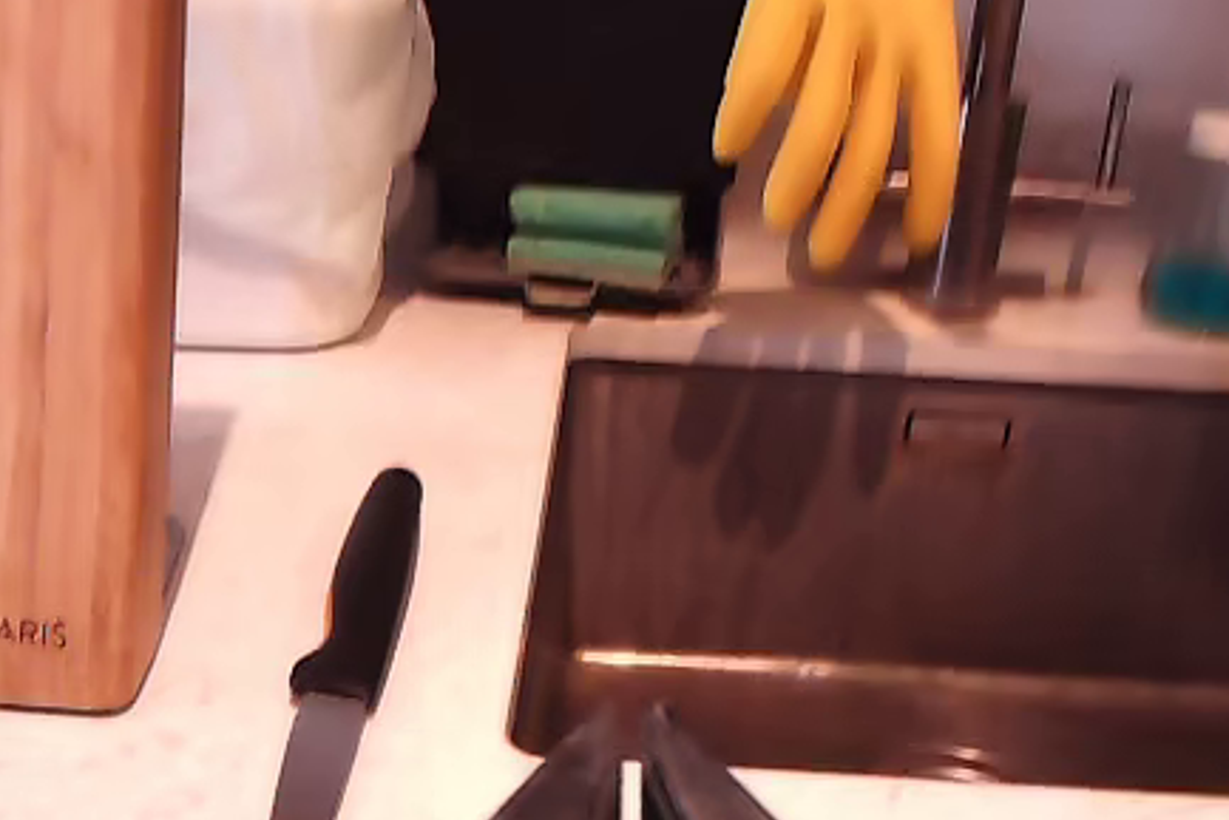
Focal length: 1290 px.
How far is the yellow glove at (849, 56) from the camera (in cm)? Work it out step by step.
Real size ≈ 9.8 cm
Opposite edges: (737, 41), (956, 71)
Apparent size = √((956 - 737)² + (71 - 41)²) = 221 px
Depth = focal length × real size / apparent size = 1290 × 9.8 / 221 = 57.2 cm
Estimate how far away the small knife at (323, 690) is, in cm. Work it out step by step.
Real size ≈ 2.4 cm
Opposite edges: (291, 679), (374, 709)
Apparent size = √((374 - 291)² + (709 - 679)²) = 88 px
Depth = focal length × real size / apparent size = 1290 × 2.4 / 88 = 35.2 cm
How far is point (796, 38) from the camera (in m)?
0.563
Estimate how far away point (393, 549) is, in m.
0.412
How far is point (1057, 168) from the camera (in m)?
0.775
